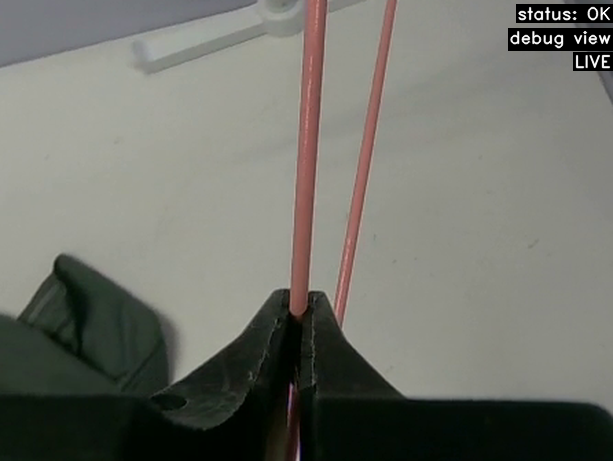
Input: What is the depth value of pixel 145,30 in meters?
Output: 0.660 m
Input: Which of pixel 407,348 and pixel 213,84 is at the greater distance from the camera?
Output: pixel 213,84
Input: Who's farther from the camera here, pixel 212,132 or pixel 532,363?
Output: pixel 212,132
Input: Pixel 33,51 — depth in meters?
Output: 0.662 m
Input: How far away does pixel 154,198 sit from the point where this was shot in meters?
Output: 0.574 m
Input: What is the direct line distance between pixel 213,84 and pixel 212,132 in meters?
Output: 0.063 m
